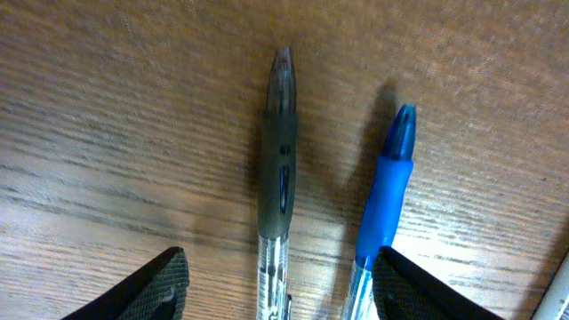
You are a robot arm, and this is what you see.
> Would point (74, 239) be more than 16 cm from the camera in this shot? Write 1 for yes and 0 for no.
0
> So how far away from us is point (529, 148) in this picture? Measure in cm. A rough figure will do.
10
> Would point (288, 293) be more than 20 cm from the camera in this shot? Write 1 for yes and 0 for no.
0
> I'd like the distance from the camera to point (157, 70). Measure in cm. A rough figure will do.
8
> What's the camera depth reading for point (349, 66)? Measure in cm. A rough figure will do.
9
> Given 4 cm, is point (420, 29) nearer the camera than that? Write 1 for yes and 0 for no.
0
> Give the depth of point (61, 40) relative to the camera. Measure in cm. A rough figure will do.
8
